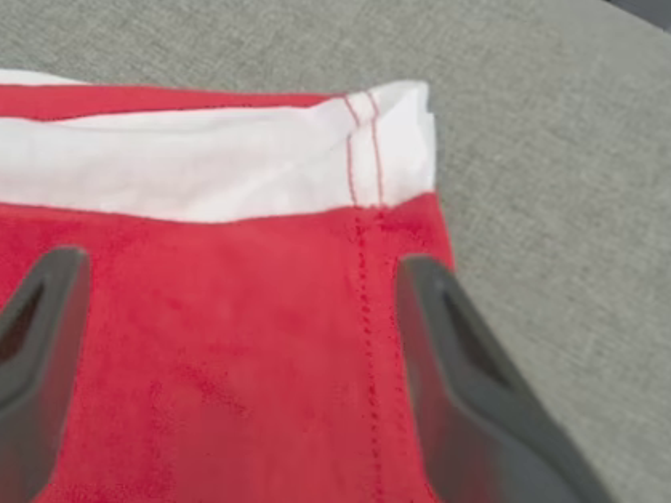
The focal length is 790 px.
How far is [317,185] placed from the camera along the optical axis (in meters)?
0.167

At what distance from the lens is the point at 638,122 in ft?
0.714

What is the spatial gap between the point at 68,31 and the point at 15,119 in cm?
4.8

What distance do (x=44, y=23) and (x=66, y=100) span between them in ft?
0.136

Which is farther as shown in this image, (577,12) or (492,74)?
(577,12)

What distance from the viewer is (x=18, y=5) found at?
0.671ft

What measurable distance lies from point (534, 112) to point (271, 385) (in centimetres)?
10.8

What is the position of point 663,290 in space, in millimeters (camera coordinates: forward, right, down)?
(191, 75, 9)

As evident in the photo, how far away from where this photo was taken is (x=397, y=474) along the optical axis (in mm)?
148

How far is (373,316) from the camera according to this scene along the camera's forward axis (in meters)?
0.160

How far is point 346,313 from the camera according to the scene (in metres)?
0.160

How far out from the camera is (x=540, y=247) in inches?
7.53

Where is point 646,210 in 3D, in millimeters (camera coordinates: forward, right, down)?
(202, 75, -10)

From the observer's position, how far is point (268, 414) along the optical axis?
0.150m

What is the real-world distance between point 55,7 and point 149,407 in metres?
0.119

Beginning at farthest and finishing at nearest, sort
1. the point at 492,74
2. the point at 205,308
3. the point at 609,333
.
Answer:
the point at 492,74, the point at 609,333, the point at 205,308

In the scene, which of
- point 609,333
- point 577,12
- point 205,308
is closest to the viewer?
point 205,308

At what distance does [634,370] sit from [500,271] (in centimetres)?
3.5

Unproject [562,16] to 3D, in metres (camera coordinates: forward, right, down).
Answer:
(0.240, 0.067, -0.070)

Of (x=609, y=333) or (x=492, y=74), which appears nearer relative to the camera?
(x=609, y=333)

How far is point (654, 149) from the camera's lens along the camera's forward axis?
213mm

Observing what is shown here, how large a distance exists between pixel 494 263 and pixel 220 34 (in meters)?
0.094
